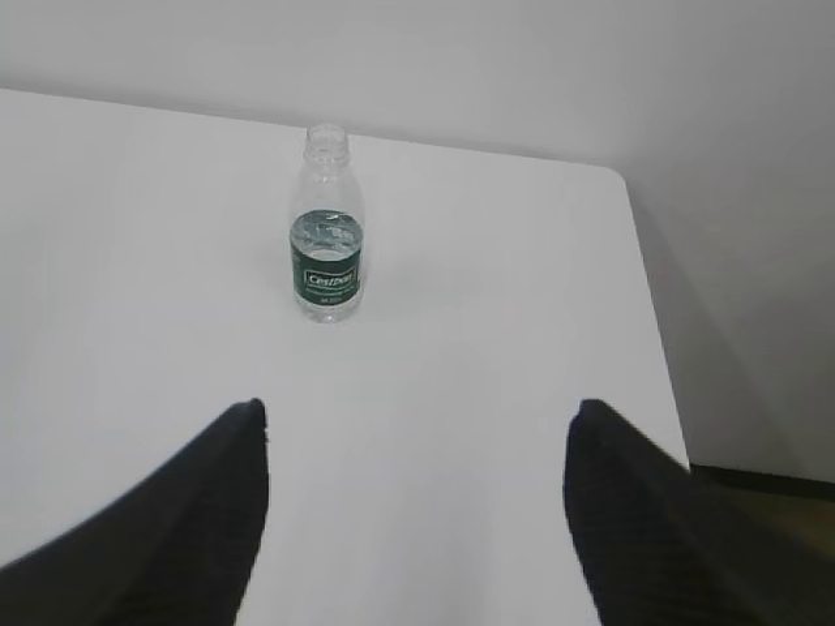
From the image, the width of the bottle seen at (326, 205) is estimated at 6 centimetres.
